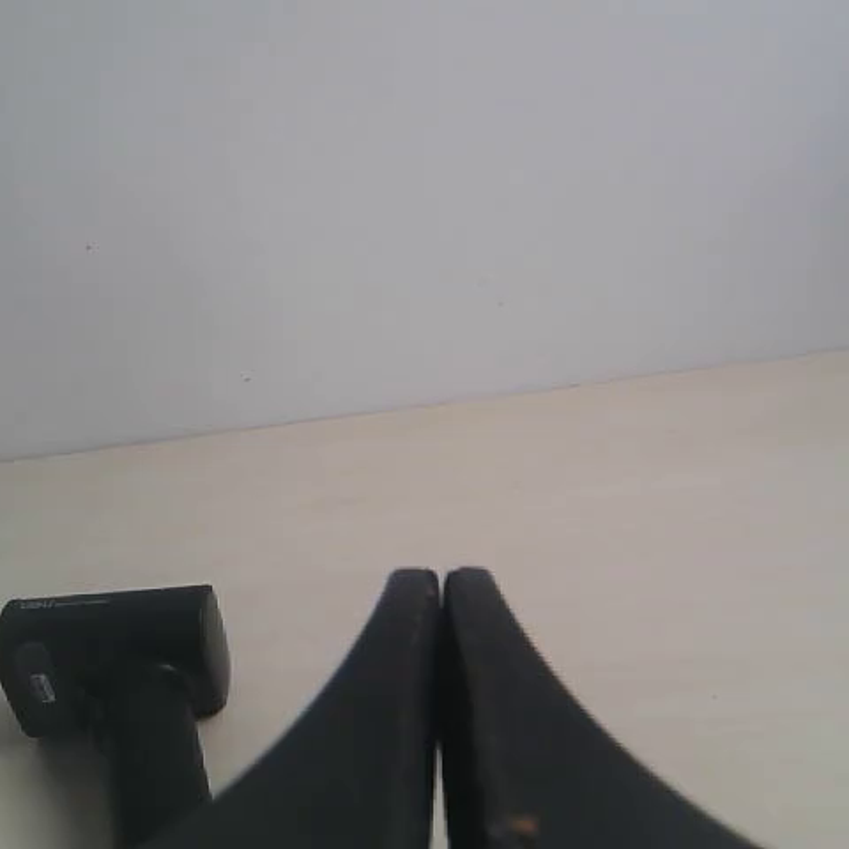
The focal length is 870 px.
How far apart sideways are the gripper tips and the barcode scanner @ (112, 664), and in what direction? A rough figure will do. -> 14 centimetres left
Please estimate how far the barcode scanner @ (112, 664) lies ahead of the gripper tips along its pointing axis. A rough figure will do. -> 22 centimetres
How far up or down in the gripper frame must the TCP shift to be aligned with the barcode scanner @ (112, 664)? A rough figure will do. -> 18 centimetres down
